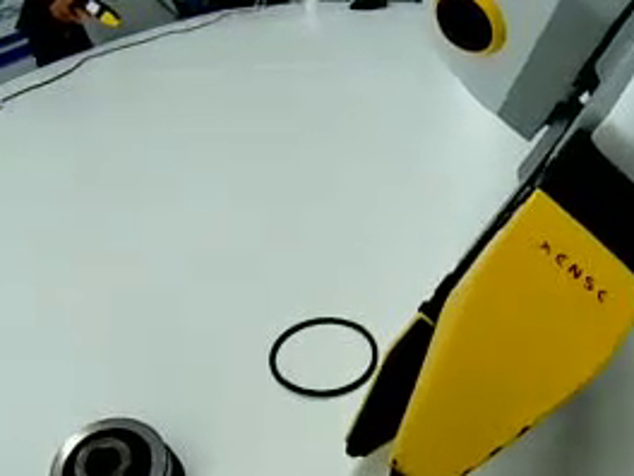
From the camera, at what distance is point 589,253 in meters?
0.08

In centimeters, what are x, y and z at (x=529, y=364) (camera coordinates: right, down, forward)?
(3.7, 2.1, 8.0)

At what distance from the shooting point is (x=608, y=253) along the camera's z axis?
0.254 feet

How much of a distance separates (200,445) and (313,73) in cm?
53.6

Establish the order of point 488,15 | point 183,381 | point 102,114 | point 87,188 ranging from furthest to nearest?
point 102,114, point 87,188, point 183,381, point 488,15

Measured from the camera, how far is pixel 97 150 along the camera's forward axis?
0.44 meters

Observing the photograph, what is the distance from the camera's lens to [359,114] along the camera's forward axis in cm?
46.1

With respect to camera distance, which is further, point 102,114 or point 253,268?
point 102,114

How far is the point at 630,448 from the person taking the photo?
144 mm

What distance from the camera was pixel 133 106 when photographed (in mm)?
564

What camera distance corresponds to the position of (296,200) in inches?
12.43

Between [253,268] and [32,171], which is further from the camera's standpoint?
[32,171]

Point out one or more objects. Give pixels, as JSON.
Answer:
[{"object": "ring", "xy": [323, 357]}]

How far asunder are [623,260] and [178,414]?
15.7cm

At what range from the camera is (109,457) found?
138 millimetres

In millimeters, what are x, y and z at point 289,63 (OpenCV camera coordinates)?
(-39, -246, 686)

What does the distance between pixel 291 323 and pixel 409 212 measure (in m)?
0.11

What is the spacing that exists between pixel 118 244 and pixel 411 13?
1.15 metres
